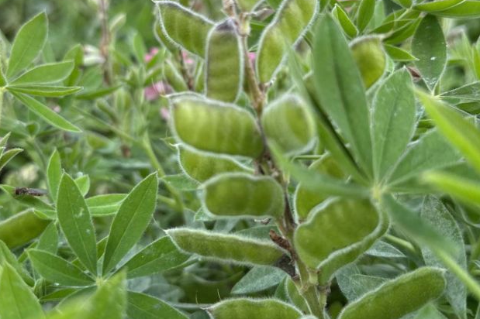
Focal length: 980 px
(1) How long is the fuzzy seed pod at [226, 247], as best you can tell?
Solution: About 3.5 centimetres, I think.
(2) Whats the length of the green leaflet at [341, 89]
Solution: About 4.5 centimetres.
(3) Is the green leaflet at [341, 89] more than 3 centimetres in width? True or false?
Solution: false
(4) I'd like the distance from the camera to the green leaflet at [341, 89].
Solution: It's 28.1 centimetres away.
